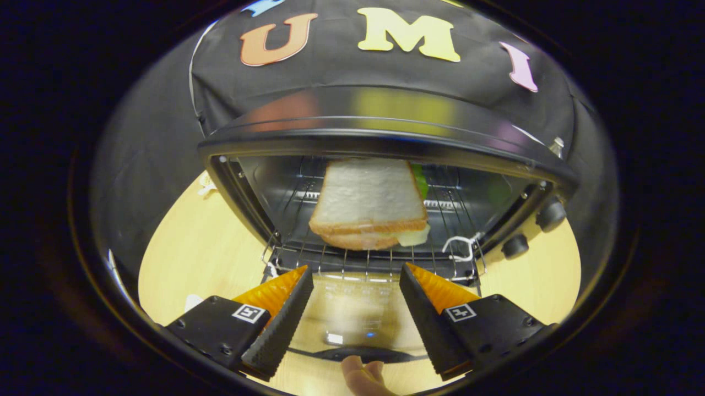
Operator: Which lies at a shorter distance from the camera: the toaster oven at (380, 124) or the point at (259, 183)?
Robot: The toaster oven at (380, 124).
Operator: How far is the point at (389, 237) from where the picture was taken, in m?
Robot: 0.153 m.
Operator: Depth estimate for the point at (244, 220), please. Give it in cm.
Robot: 15.6 cm.
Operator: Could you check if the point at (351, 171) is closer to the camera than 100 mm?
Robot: No.
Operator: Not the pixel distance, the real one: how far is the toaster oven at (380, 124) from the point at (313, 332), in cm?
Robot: 23.5 cm.
